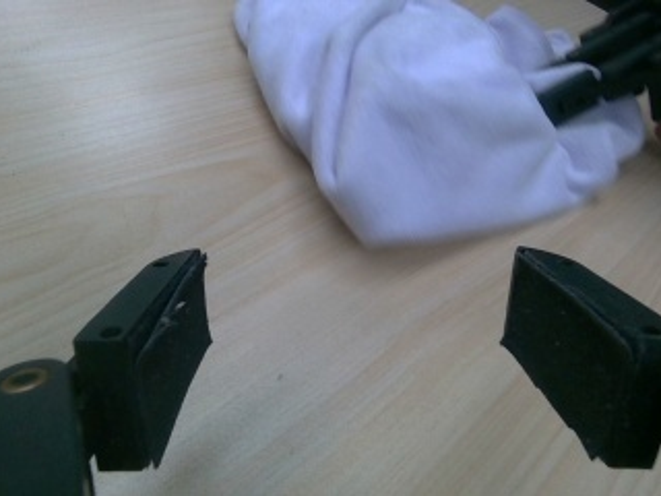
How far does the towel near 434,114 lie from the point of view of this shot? 20.5 cm
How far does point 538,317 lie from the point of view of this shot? 9.1 cm
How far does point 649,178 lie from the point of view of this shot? 30.5 cm
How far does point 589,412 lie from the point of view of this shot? 7.7 cm
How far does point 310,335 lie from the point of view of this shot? 17.0 cm
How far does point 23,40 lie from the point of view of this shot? 23.2 cm
